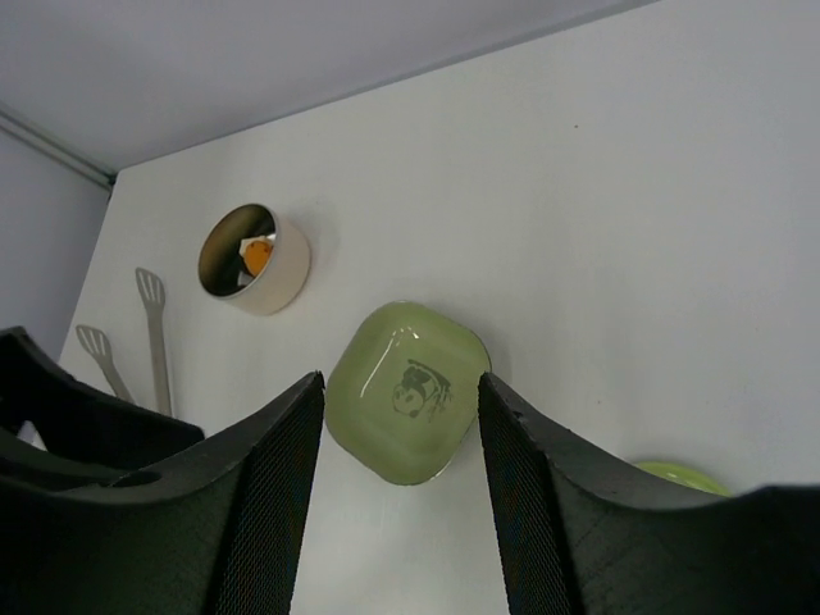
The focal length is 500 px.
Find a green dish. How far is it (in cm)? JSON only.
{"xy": [385, 442], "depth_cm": 45.3}
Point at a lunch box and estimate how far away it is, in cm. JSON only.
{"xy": [277, 277], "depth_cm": 52.9}
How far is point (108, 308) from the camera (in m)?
0.733
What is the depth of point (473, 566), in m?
0.389
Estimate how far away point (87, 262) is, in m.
0.864
